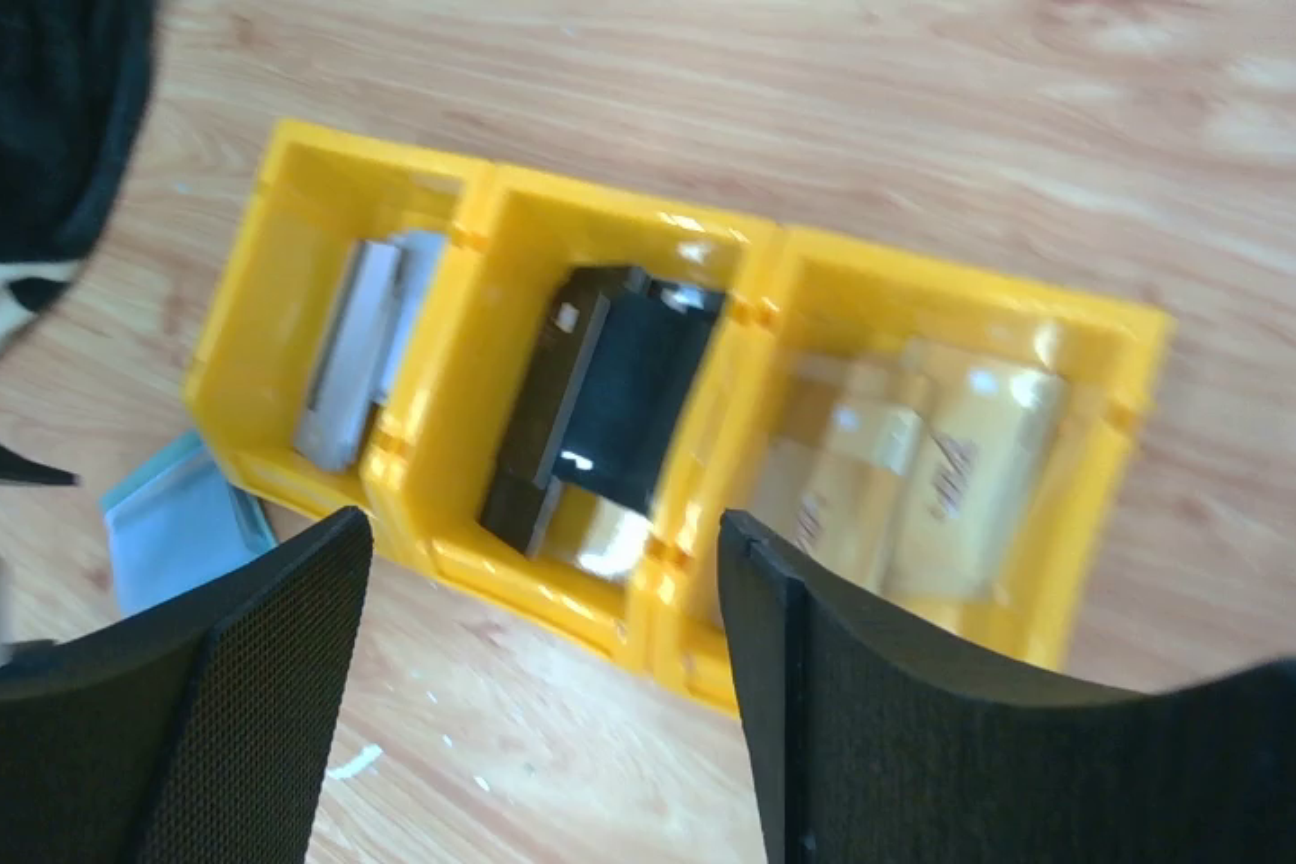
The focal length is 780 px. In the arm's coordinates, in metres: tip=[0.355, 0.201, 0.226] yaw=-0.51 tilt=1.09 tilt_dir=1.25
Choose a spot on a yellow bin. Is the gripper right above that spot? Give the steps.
Yellow bin: pixel (1118, 351)
Where the gripper would land: (682, 550)
Error right in the picture ≈ 0.135 m
Error up in the picture ≈ 0.058 m
Picture right, in the arm's axes = (cos(yaw), sin(yaw)) = (cos(-0.51), sin(-0.51)) = (0.873, -0.488)
Picture up, in the arm's axes = (-sin(yaw), cos(yaw)) = (0.488, 0.873)
Move = error right * picture right + error up * picture up = 0.135 * (0.873, -0.488) + 0.058 * (0.488, 0.873) = (0.146, -0.015) m
Target = tip + move = (0.355, 0.201) + (0.146, -0.015) = (0.501, 0.186) m
Distance to move = sqrt(0.146^2 + (-0.015)^2) = 0.147 m
Lined up (within 0.02 m)? 0.147 >= 0.02, so no
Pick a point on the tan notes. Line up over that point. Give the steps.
Tan notes: pixel (971, 452)
Where the gripper would land: (682, 550)
Error right in the picture ≈ 0.101 m
Error up in the picture ≈ 0.038 m
Picture right, in the arm's axes = (cos(yaw), sin(yaw)) = (cos(-0.51), sin(-0.51)) = (0.873, -0.488)
Picture up, in the arm's axes = (-sin(yaw), cos(yaw)) = (0.488, 0.873)
Move = error right * picture right + error up * picture up = 0.101 * (0.873, -0.488) + 0.038 * (0.488, 0.873) = (0.107, -0.016) m
Target = tip + move = (0.355, 0.201) + (0.107, -0.016) = (0.462, 0.185) m
Distance to move = sqrt(0.107^2 + (-0.016)^2) = 0.108 m
Lined up before moving (within 0.02 m)? 0.108 >= 0.02, so no
